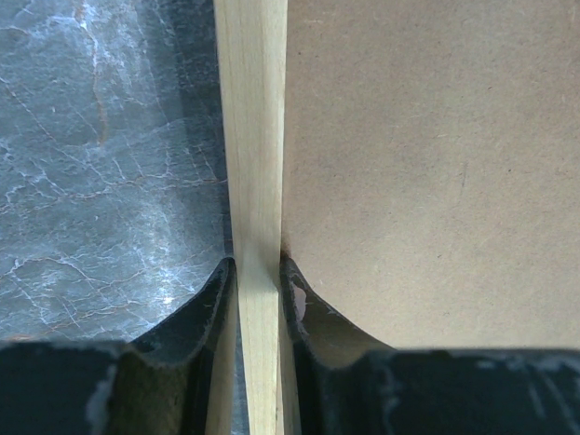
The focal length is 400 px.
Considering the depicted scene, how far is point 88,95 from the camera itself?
0.10 m

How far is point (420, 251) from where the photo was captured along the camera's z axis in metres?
0.16

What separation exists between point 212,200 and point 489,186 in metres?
0.10

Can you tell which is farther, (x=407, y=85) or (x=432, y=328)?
(x=432, y=328)

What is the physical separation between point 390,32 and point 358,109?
22 millimetres

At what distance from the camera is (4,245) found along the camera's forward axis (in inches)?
5.13

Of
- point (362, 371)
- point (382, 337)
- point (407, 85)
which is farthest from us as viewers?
point (382, 337)

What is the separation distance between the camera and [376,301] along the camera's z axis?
18.0 cm

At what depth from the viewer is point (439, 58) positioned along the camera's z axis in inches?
4.48

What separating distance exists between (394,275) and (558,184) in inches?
2.69

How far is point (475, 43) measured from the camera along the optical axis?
11.3 centimetres

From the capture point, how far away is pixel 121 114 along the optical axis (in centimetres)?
10.7

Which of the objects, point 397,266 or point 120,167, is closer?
point 120,167

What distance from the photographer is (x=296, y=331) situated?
0.270ft

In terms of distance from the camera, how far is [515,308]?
0.677 feet

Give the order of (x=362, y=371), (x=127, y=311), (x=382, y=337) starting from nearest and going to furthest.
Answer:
(x=362, y=371) < (x=127, y=311) < (x=382, y=337)

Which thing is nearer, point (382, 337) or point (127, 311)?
point (127, 311)

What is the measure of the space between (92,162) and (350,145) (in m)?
0.08

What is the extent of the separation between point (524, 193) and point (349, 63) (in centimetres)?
8.9

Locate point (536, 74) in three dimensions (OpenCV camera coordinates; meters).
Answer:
(0.072, -0.042, 0.123)

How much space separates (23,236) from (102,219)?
28mm

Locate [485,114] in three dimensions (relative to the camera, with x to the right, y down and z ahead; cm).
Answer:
(6.0, -3.2, 12.8)

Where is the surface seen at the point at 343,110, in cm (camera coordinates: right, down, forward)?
(1.5, -3.1, 11.9)
